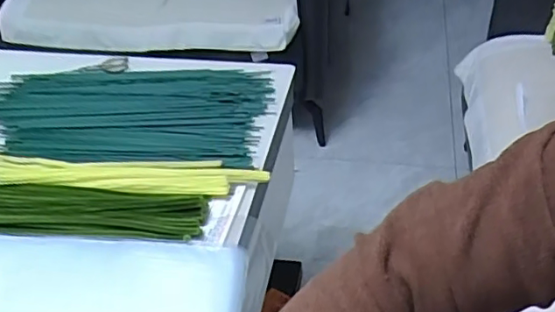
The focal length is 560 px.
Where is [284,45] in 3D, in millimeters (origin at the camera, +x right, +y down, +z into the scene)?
(20, -278, 1469)

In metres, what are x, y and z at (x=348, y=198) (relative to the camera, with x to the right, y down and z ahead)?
(0.187, 0.111, 1.460)

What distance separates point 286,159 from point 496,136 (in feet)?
2.103

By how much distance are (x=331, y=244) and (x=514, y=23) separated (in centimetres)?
70.7

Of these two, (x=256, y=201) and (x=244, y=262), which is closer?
(x=244, y=262)

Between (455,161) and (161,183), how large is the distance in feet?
3.707

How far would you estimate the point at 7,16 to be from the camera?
1.590 m

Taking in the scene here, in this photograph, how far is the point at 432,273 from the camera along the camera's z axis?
0.315 meters

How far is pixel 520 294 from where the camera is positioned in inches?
12.21

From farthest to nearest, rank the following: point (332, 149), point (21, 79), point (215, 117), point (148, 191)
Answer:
point (332, 149) → point (21, 79) → point (215, 117) → point (148, 191)

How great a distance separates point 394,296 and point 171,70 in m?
0.684

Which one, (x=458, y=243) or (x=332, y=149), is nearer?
(x=458, y=243)

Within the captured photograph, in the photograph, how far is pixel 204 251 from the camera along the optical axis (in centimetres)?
57.6

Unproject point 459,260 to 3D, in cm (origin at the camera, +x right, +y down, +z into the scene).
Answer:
(10.1, 5.8, 30.5)

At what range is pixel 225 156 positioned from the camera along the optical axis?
71.7 cm

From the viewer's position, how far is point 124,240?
0.598 m

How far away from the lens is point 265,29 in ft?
4.887

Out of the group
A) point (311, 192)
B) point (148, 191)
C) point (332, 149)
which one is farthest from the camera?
point (332, 149)

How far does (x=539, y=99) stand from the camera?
1161mm

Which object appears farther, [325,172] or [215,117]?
[325,172]

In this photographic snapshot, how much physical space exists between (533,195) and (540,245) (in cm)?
2.7

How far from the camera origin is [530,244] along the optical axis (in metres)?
0.285

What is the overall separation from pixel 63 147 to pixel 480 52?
99.0cm
